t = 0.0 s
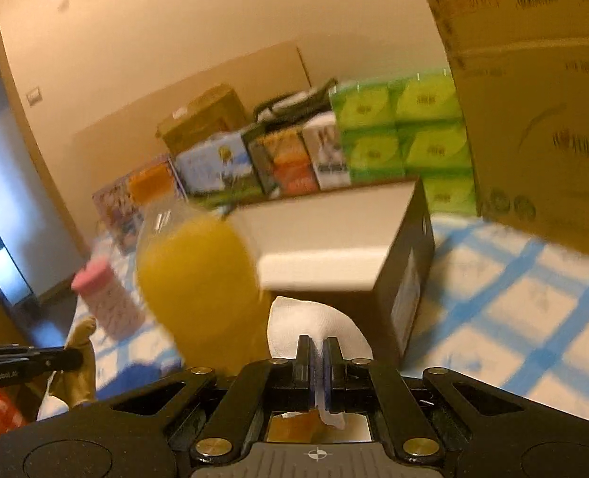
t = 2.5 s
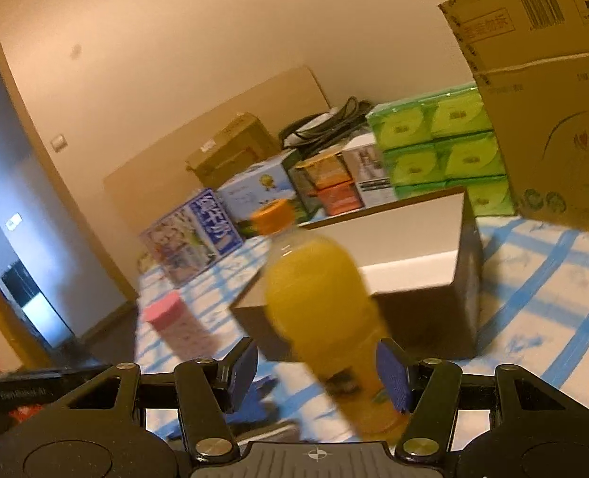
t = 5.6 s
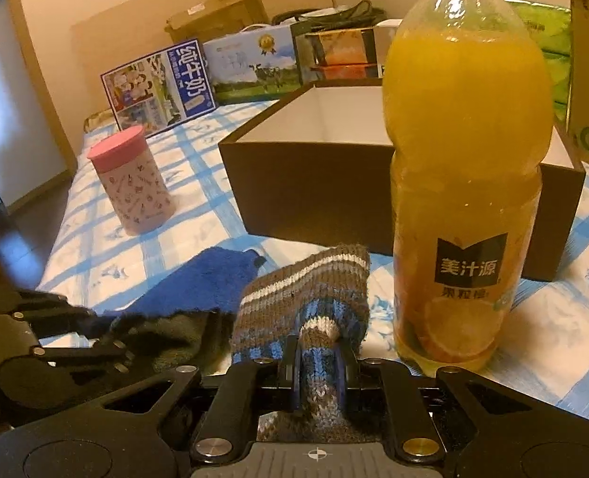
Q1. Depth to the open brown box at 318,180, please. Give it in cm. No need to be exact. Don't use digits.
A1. thirty-two centimetres

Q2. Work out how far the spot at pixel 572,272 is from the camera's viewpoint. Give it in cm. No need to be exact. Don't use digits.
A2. twenty-seven centimetres

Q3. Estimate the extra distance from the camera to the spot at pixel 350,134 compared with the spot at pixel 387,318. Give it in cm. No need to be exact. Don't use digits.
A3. twenty-six centimetres

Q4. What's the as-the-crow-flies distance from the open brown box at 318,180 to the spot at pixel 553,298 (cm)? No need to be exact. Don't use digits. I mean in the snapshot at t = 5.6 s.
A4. twenty-four centimetres

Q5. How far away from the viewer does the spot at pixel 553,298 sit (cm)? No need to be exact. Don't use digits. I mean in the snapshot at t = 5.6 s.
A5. twenty-five centimetres

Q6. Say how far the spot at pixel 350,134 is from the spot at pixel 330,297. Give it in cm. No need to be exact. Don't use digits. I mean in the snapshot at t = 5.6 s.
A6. forty-three centimetres

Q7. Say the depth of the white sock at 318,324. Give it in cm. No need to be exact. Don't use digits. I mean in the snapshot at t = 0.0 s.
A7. sixteen centimetres

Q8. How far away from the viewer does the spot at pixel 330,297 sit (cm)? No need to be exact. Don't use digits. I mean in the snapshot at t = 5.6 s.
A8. sixteen centimetres

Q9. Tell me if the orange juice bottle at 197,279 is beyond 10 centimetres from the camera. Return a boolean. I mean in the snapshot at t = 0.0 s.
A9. true

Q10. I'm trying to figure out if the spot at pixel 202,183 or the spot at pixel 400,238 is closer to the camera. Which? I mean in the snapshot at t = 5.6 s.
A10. the spot at pixel 400,238

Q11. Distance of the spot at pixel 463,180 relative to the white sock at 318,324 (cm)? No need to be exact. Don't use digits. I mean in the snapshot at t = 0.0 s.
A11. forty-seven centimetres

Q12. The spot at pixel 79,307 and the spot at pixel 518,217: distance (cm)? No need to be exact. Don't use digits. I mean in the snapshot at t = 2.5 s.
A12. three hundred thirty-one centimetres

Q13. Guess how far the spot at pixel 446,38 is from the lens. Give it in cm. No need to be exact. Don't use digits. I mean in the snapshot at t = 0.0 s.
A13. forty centimetres

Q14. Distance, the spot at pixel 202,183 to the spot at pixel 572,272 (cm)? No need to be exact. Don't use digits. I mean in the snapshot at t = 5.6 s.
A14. fifty-two centimetres

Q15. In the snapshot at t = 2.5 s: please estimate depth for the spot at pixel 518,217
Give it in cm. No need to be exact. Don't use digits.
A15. fifty-five centimetres

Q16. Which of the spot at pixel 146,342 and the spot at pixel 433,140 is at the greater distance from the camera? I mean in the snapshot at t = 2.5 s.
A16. the spot at pixel 146,342

